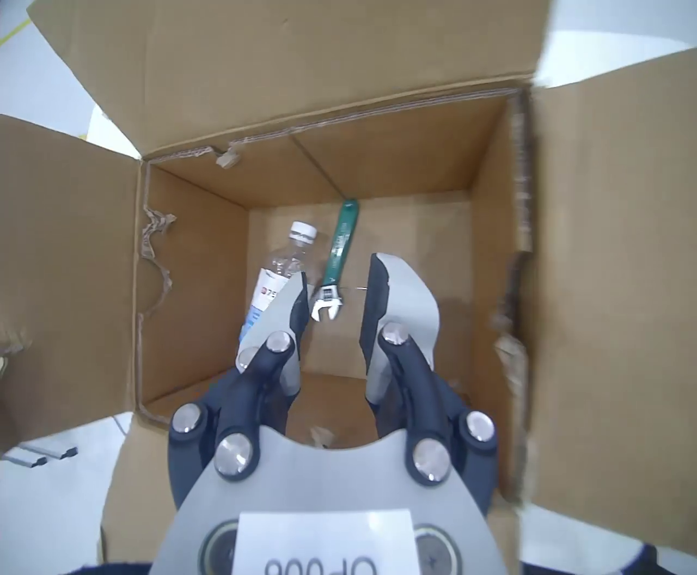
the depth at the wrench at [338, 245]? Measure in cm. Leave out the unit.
31.9

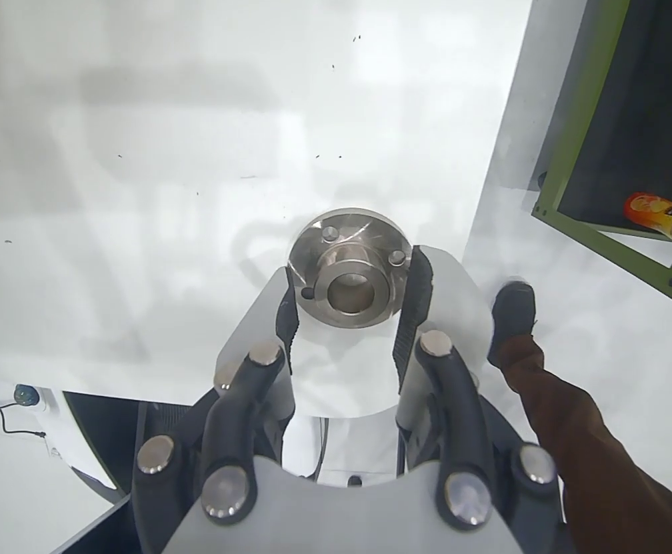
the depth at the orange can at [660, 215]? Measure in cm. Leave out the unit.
53.7

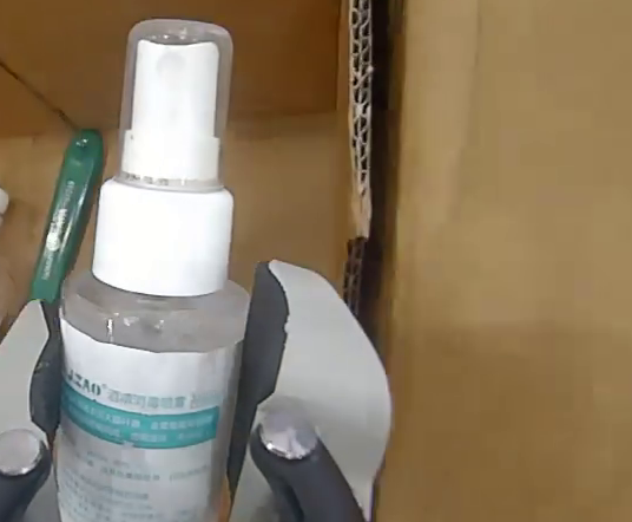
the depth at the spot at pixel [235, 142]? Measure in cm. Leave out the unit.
30.0

